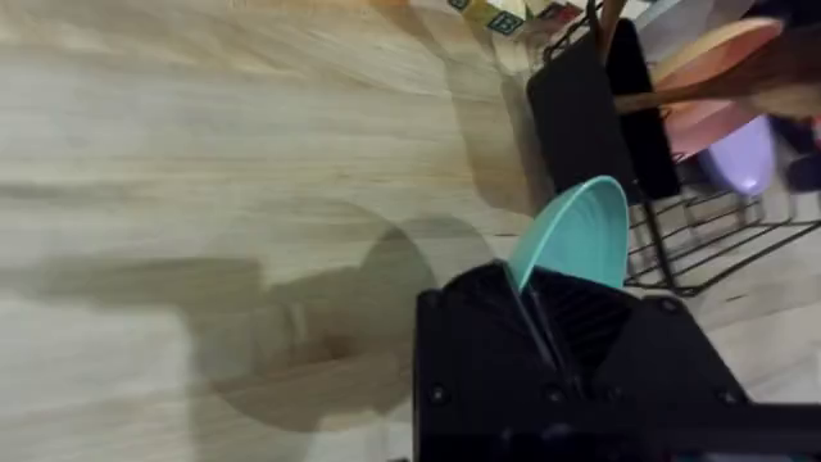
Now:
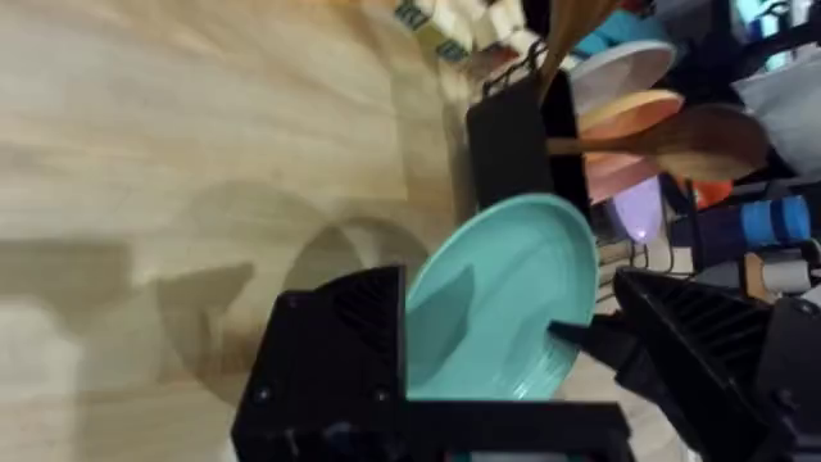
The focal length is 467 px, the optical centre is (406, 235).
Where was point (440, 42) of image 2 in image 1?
[492, 16]
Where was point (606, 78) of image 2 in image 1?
[687, 15]
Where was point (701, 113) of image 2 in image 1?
[795, 38]
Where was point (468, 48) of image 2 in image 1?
[522, 15]
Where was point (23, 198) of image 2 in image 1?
[128, 226]
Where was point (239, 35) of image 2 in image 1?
[291, 49]
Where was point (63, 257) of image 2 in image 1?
[165, 274]
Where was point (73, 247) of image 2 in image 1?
[172, 264]
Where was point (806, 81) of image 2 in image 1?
out of view
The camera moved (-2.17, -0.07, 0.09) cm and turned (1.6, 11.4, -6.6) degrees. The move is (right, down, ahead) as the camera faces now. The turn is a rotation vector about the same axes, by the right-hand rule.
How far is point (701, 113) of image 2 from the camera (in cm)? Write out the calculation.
Same point in image 1: (795, 38)
Lens distortion: small
Without the rotation = (795, 38) rotated by (-1.6, -11.4, 6.6) degrees = (672, 112)
Disparity in x = 672 - 701 = -29 px
Pixels from centre = 672 - 406 = 266 px
Depth = (focal length * move right - pixels from centre * move ahead) / disparity = (467 * (-2.17) - 266 * 0.09) / (-29) = (-1013.39 - 23.94) / (-29) = -1037.33 / (-29) = 35.8 cm
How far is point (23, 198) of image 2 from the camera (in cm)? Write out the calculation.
Same point in image 1: (128, 226)
Lens distortion: small
Without the rotation = (128, 226) rotated by (-1.6, -11.4, 6.6) degrees = (-13, 196)
Disparity in x = -13 - 23 = -36 px
Pixels from centre = -13 - 406 = -419 px
Depth = (focal length * move right - pixels from centre * move ahead) / disparity = (467 * (-2.17) - (-419) * 0.09) / (-36) = (-1013.39 - (-37.71)) / (-36) = -975.68 / (-36) = 27.1 cm
